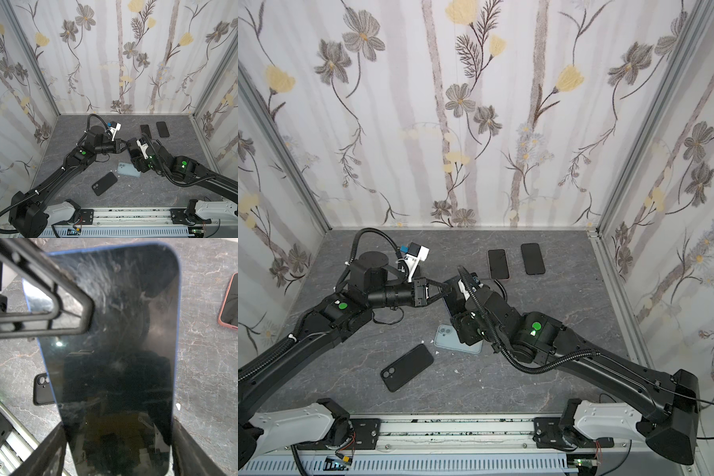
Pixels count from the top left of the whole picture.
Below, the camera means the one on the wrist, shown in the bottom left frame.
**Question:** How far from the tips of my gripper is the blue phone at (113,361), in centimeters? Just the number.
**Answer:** 5.2

